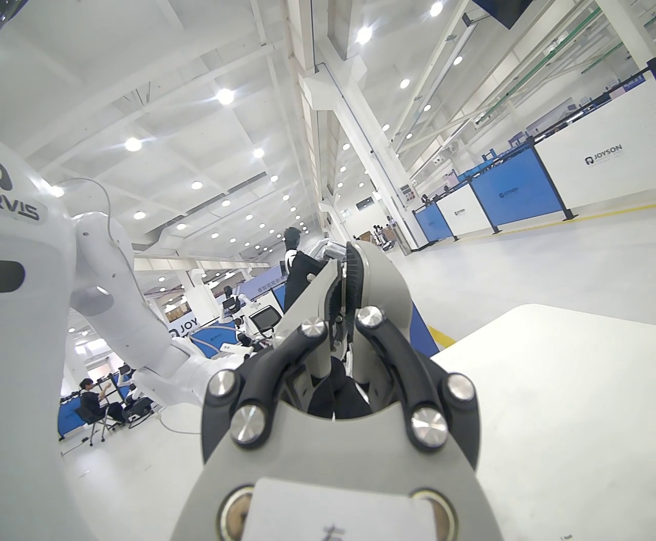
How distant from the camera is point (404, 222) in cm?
442.1

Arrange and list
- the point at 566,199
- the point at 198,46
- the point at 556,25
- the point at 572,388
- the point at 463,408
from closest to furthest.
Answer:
the point at 463,408 < the point at 572,388 < the point at 198,46 < the point at 566,199 < the point at 556,25

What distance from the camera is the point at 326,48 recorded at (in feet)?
11.48

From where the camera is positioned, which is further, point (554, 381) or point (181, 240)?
point (181, 240)

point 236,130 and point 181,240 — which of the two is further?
point 181,240

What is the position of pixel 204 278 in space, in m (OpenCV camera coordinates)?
(-2.956, 0.606, 6.044)

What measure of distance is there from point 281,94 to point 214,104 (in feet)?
3.57

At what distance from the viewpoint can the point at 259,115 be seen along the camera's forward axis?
4.13 m

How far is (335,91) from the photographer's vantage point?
389.5 centimetres

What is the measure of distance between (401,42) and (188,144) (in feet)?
12.50

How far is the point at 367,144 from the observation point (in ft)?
13.65

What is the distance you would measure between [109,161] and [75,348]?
12.824ft

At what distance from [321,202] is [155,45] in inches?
169.71

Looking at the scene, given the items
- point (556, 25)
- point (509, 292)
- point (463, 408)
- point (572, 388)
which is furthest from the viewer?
point (556, 25)

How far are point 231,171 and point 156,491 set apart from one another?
497.7cm

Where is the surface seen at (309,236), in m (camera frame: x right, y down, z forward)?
(-0.388, -0.485, 6.556)

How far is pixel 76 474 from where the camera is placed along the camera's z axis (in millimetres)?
2868

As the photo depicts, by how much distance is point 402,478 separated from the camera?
0.159ft

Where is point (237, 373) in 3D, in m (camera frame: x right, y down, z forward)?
(-0.026, 0.036, 0.073)

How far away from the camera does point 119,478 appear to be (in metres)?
2.42

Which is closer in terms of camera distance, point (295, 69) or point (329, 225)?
point (295, 69)

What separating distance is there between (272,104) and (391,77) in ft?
7.75

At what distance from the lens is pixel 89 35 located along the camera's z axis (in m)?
1.87
